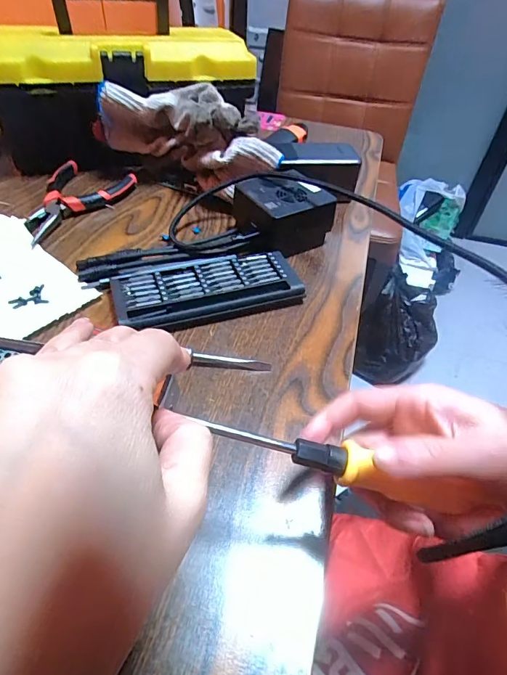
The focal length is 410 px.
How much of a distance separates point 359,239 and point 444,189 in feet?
4.218

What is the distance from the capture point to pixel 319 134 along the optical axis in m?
0.645

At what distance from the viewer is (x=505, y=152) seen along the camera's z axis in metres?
1.574

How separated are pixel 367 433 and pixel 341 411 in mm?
19

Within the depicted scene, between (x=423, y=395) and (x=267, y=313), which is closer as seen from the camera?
(x=423, y=395)

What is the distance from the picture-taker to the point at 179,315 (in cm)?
32.5

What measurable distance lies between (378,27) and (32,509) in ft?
4.141

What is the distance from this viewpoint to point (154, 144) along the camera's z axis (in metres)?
0.462

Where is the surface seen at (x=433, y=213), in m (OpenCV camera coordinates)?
(0.679, -0.470, 1.544)

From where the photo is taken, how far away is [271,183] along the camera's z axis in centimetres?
40.2

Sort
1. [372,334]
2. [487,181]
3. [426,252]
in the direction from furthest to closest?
[487,181]
[426,252]
[372,334]

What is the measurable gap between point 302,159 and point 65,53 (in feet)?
0.857

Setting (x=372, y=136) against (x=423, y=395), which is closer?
(x=423, y=395)

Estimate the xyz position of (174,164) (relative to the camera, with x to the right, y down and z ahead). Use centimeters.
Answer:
(-9.1, -20.0, 47.3)

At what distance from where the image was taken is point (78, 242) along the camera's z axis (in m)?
0.399

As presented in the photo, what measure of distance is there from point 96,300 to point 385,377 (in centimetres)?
101.7

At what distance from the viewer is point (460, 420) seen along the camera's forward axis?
193mm

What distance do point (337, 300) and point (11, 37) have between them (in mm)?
417

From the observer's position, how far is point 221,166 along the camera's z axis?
1.387 ft

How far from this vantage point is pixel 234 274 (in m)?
0.358

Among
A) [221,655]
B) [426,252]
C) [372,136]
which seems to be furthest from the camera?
[426,252]

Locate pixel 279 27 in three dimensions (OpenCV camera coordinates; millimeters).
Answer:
(84, -1013, 1333)

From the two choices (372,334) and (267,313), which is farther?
(372,334)
